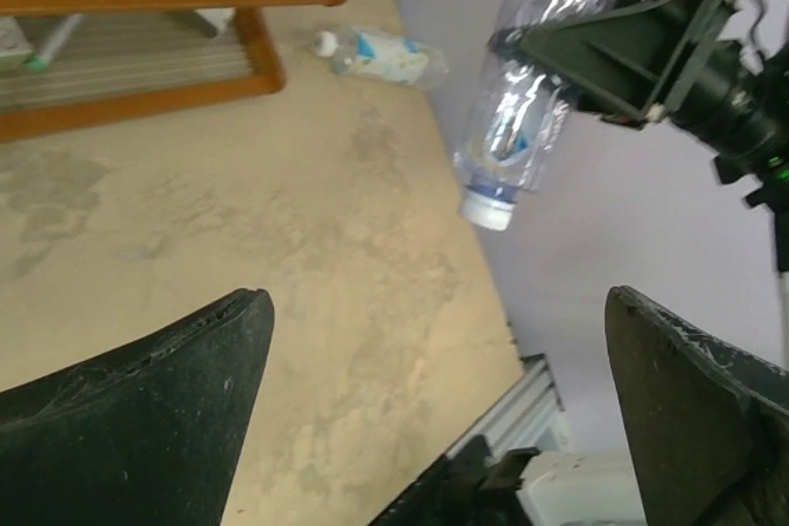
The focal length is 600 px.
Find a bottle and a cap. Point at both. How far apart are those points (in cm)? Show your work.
Bottle: at (370, 54), depth ≈ 75.1 cm
Cap: at (485, 211), depth ≈ 34.9 cm
Offset across the image ≈ 23.1 cm
Depth offset = 75.1 − 34.9 = 40.2 cm
Total distance = √(offset across the image² + depth offset²) = √(23.1² + 40.2²) = 46.4 cm
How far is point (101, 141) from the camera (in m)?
0.530
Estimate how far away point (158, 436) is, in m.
0.093
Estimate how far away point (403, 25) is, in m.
0.955
